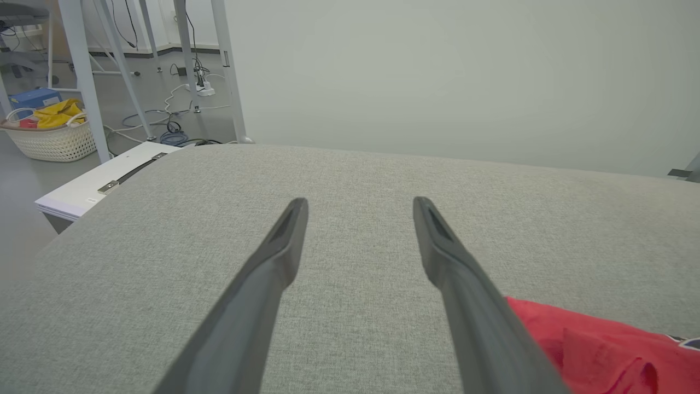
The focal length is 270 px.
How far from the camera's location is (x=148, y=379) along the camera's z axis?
171 mm

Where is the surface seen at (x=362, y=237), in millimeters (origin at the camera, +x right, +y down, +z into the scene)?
(13, 51, 277)

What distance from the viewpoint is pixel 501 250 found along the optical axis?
0.887 feet

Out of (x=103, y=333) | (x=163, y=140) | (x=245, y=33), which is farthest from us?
(x=163, y=140)

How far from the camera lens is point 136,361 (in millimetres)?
179

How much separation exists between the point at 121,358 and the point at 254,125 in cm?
60.6

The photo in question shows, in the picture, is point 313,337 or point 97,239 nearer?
point 313,337

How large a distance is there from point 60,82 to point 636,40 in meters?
3.003

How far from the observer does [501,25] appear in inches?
20.08

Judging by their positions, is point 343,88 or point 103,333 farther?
point 343,88

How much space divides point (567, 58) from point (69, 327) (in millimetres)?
835

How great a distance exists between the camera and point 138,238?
0.881 feet

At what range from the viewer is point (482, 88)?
0.584 m

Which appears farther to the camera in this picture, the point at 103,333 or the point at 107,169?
the point at 107,169

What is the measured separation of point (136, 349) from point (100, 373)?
0.024 metres

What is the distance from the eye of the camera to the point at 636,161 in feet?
2.121

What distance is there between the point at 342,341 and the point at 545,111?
2.199 feet

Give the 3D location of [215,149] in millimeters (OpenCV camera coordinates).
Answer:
(-226, -66, 447)

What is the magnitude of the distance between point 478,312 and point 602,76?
0.748m

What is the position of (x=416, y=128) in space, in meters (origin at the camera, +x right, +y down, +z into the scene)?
(0.165, -0.147, 0.655)

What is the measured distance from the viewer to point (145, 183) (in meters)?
0.360

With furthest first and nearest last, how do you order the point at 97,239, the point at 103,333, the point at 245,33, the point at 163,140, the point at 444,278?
the point at 163,140 > the point at 245,33 > the point at 97,239 > the point at 103,333 > the point at 444,278

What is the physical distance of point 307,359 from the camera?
0.613 ft
